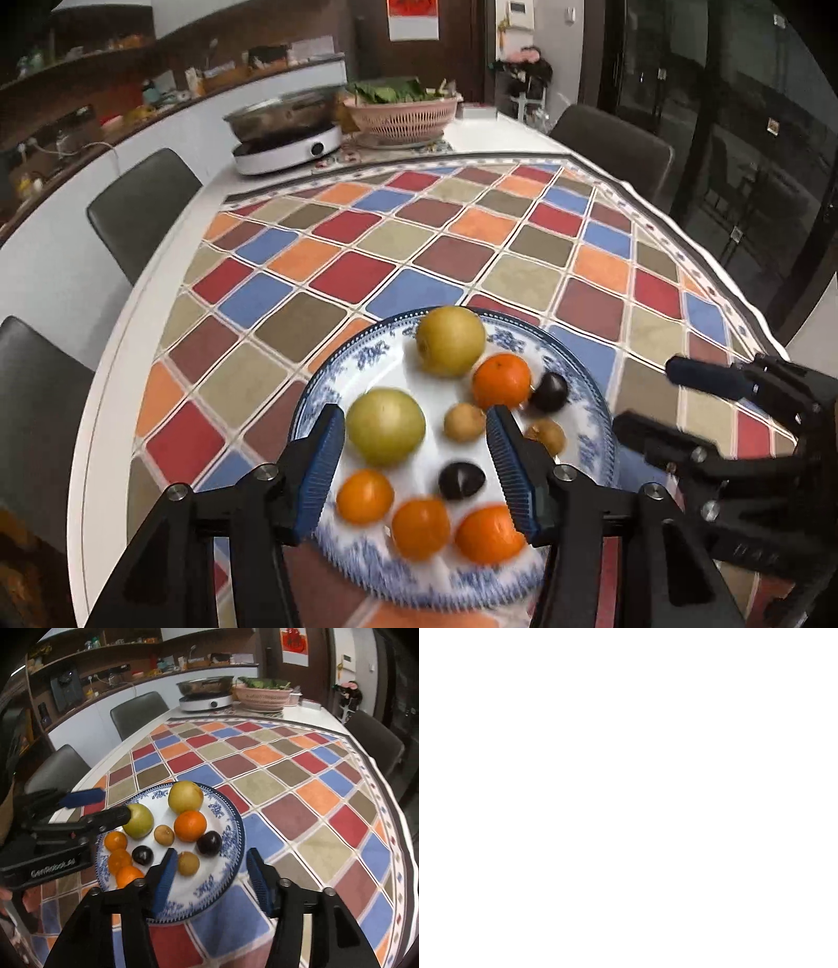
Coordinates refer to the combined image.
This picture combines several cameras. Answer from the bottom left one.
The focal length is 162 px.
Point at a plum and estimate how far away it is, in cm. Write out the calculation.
Location: (209, 843)
Edges: (201, 853), (219, 834)
Size in the image = √((219 - 201)² + (853 - 834)²) = 26 px
Real size ≈ 3.0 cm
Distance from the camera = focal length × real size / size in the image = 162 × 3.0 / 26 = 18.7 cm
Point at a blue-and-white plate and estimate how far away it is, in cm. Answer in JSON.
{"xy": [233, 811], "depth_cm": 21.4}
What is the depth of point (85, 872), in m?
0.19
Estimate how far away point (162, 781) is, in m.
0.30
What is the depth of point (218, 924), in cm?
13.7
